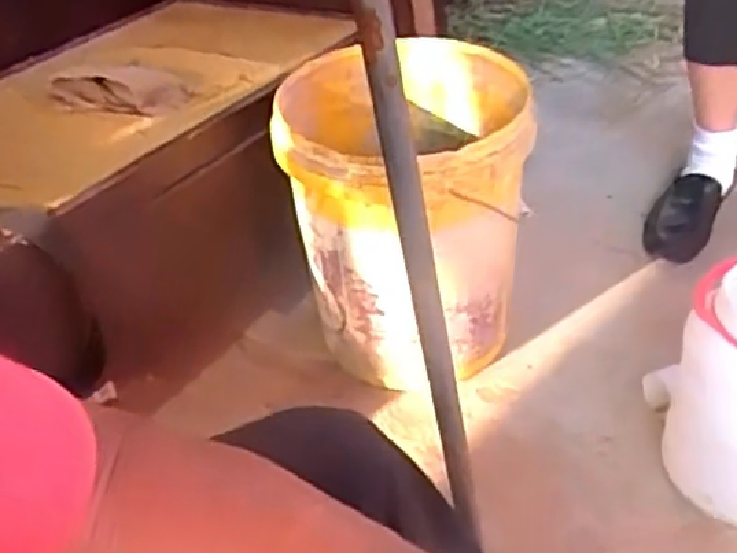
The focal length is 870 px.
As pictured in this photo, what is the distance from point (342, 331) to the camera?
3.818ft

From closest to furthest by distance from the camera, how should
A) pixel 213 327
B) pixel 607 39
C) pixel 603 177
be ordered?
pixel 213 327
pixel 603 177
pixel 607 39

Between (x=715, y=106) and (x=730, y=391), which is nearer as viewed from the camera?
(x=730, y=391)

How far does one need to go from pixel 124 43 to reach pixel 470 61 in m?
0.660

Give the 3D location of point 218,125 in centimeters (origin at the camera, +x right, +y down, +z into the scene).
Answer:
(-19.3, -19.6, 113.7)

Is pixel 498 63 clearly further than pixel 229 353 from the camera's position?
No

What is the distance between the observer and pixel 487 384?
1171 millimetres

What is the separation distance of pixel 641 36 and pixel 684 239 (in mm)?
856

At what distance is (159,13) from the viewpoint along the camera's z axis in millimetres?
1536

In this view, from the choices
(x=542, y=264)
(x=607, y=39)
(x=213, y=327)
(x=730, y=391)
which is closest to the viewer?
(x=730, y=391)

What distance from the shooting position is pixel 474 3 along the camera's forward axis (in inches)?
87.98

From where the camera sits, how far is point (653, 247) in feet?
4.300

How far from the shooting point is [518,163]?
3.233 feet

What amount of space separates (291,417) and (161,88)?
0.838 metres

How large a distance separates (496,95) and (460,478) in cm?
58.4

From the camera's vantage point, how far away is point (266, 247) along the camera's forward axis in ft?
3.991

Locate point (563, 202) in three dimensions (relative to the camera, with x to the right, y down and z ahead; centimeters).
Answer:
(32.4, -12.3, 143.4)

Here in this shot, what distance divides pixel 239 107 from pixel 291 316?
34.7 cm

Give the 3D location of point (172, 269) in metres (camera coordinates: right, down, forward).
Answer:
(-0.256, -0.010, 1.160)

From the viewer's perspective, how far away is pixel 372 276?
1049mm

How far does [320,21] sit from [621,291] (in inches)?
25.07

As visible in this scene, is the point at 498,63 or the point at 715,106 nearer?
the point at 498,63

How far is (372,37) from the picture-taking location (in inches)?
18.46
